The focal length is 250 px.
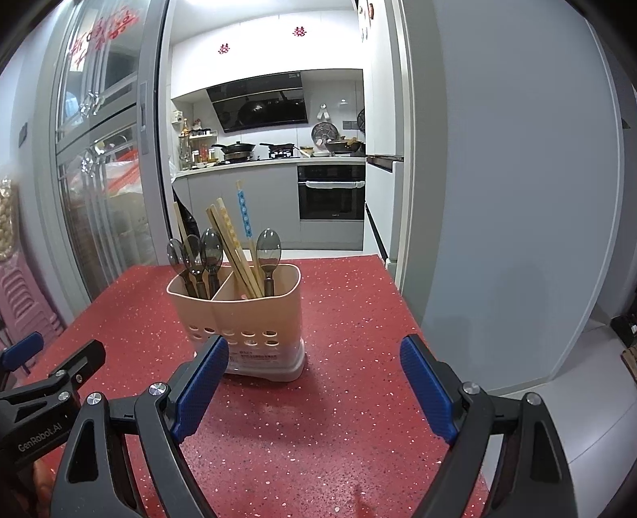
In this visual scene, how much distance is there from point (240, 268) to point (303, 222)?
1769 millimetres

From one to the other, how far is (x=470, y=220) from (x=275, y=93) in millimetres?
2250

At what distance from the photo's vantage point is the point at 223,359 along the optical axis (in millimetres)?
105

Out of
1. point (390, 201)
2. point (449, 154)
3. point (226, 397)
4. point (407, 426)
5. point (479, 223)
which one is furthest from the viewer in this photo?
point (390, 201)

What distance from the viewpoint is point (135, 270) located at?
60.9 cm

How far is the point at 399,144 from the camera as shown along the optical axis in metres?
0.539

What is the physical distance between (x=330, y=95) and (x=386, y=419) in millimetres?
2491

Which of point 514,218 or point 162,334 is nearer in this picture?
point 162,334

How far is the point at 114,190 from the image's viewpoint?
63.3 centimetres

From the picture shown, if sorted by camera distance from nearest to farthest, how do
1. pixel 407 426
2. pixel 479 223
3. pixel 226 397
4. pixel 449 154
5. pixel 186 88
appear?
pixel 407 426, pixel 226 397, pixel 449 154, pixel 479 223, pixel 186 88

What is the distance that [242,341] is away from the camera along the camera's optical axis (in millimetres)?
261

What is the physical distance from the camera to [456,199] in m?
0.436

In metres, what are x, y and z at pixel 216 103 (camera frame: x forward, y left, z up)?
(1.937, 0.980, 1.541)

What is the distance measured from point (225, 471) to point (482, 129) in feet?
2.189

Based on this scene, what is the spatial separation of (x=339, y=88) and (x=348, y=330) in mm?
2361

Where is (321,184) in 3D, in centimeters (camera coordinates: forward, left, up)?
(185.9, -2.1, 57.1)

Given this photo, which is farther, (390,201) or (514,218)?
(390,201)

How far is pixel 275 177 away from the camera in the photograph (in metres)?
1.906

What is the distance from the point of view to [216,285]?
0.297 metres

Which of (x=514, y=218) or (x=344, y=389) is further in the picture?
(x=514, y=218)

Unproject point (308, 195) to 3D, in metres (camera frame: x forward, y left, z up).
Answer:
(1.944, 0.081, 0.509)

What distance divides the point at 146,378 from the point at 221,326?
17.4cm

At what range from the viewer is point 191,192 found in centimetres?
201.7
